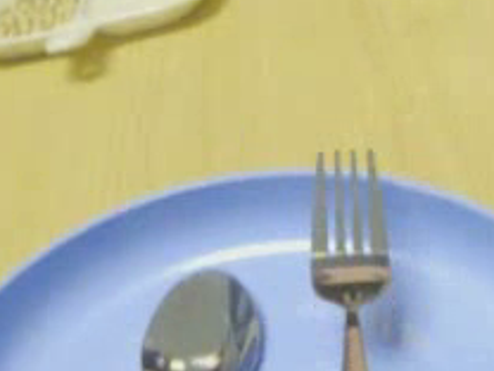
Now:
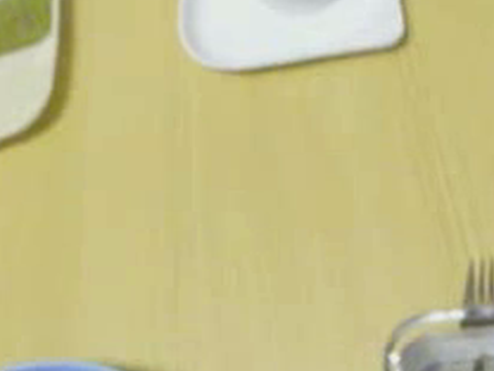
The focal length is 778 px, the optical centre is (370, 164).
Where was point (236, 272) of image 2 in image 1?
[472, 121]
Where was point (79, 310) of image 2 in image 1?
[251, 166]
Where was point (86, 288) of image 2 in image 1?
[261, 145]
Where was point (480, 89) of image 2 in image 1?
out of view
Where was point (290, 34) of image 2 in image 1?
out of view
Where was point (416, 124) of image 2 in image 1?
out of view
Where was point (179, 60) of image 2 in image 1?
out of view
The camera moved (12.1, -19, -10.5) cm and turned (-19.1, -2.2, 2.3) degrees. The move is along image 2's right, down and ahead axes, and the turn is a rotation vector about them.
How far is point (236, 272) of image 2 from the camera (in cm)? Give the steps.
In image 1: (472, 121)
Lens distortion: too large to triangulate
Depth ≈ 39.9 cm
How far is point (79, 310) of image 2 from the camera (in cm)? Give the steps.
In image 1: (251, 166)
Lens distortion: too large to triangulate
Depth ≈ 39.9 cm
